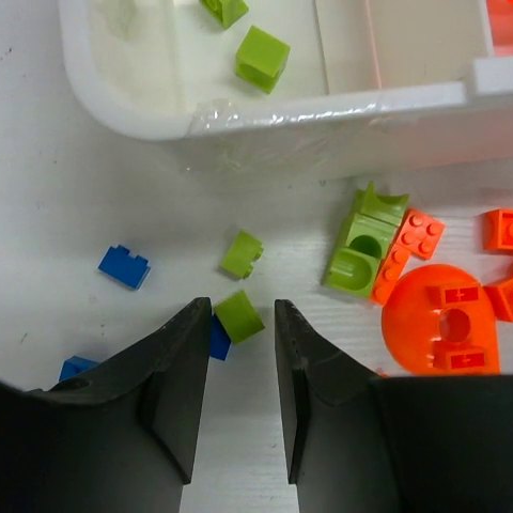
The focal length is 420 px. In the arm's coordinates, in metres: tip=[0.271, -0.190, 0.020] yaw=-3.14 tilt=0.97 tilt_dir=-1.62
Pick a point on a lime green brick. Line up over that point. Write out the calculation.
Lime green brick: pixel (246, 250)
Where the gripper would land: (247, 307)
Gap right in the image ≈ 0.000 m
Gap up in the image ≈ 0.022 m
Image right, in the arm's axes = (cos(yaw), sin(yaw)) = (cos(-3.14), sin(-3.14)) = (-1.000, -0.002)
Image up, in the arm's axes = (-sin(yaw), cos(yaw)) = (0.002, -1.000)
Move = gap right × image right + gap up × image up = 0.000 × (-1.000, -0.002) + 0.022 × (0.002, -1.000) = (0.000, -0.022) m
Goal = tip + move = (0.271, -0.190) + (0.000, -0.022) = (0.271, -0.212) m
Distance to move = √(0.000² + (-0.022)²) = 0.022 m
Lined up before the move (within 0.02 m)? 0.022 ≥ 0.02, so no
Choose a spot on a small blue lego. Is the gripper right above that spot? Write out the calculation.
Small blue lego: pixel (220, 341)
Where the gripper would land: (247, 307)
Gap right in the image ≈ -0.010 m
Gap up in the image ≈ -0.012 m
Image right, in the arm's axes = (cos(yaw), sin(yaw)) = (cos(-3.14), sin(-3.14)) = (-1.000, -0.002)
Image up, in the arm's axes = (-sin(yaw), cos(yaw)) = (0.002, -1.000)
Move = gap right × image right + gap up × image up = -0.010 × (-1.000, -0.002) + (-0.012) × (0.002, -1.000) = (0.010, 0.012) m
Goal = tip + move = (0.271, -0.190) + (0.010, 0.012) = (0.281, -0.178) m
Distance to move = √(0.010² + 0.012²) = 0.016 m
Lined up (within 0.02 m)? 0.016 < 0.02, so yes
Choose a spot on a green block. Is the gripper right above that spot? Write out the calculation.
Green block: pixel (263, 53)
Where the gripper would land: (247, 307)
Gap right in the image ≈ 0.005 m
Gap up in the image ≈ 0.091 m
Image right, in the arm's axes = (cos(yaw), sin(yaw)) = (cos(-3.14), sin(-3.14)) = (-1.000, -0.002)
Image up, in the arm's axes = (-sin(yaw), cos(yaw)) = (0.002, -1.000)
Move = gap right × image right + gap up × image up = 0.005 × (-1.000, -0.002) + 0.091 × (0.002, -1.000) = (-0.005, -0.091) m
Goal = tip + move = (0.271, -0.190) + (-0.005, -0.091) = (0.266, -0.281) m
Distance to move = √((-0.005)² + (-0.091)²) = 0.091 m
Lined up (within 0.02 m)? 0.091 ≥ 0.02, so no
